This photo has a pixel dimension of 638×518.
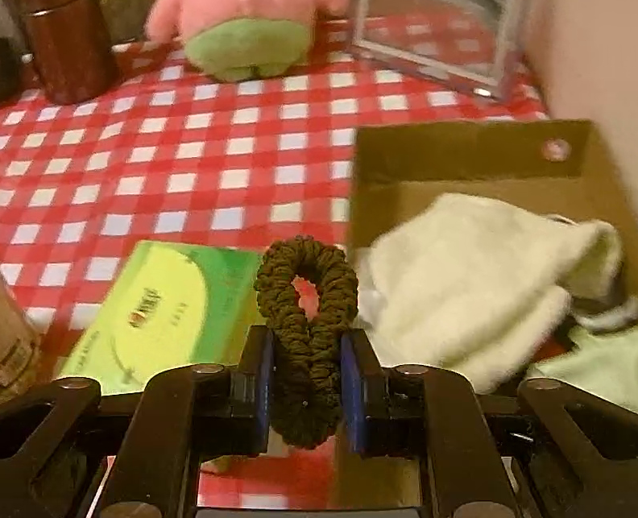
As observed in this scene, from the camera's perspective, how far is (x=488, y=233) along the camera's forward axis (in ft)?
1.34

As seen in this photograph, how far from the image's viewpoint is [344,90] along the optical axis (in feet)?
2.17

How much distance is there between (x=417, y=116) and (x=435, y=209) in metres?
0.17

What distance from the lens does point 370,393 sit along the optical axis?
10.1cm

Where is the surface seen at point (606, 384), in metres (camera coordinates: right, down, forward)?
(0.161, 0.073, 0.308)

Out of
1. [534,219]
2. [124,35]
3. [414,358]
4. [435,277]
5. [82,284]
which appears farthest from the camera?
[124,35]

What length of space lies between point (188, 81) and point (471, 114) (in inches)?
13.65

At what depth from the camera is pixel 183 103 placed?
68.6cm

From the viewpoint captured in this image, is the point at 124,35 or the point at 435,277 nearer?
the point at 435,277

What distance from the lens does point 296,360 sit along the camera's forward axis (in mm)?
138

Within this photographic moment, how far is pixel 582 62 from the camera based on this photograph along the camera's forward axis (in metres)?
0.50

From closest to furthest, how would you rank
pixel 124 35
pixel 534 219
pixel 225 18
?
1. pixel 534 219
2. pixel 225 18
3. pixel 124 35

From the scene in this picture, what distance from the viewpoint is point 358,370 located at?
0.362 feet

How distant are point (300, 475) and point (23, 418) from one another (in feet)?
1.02

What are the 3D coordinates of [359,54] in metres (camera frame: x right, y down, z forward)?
(0.050, -0.244, 0.695)

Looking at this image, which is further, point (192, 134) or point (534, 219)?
point (192, 134)

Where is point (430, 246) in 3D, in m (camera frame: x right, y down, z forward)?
(0.074, -0.008, 0.399)

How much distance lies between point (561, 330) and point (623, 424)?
29.7cm

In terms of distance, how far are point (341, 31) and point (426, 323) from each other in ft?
1.76

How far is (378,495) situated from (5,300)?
0.953 ft

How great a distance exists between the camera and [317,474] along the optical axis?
367mm

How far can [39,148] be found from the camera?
2.177 feet

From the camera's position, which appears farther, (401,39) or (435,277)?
(401,39)
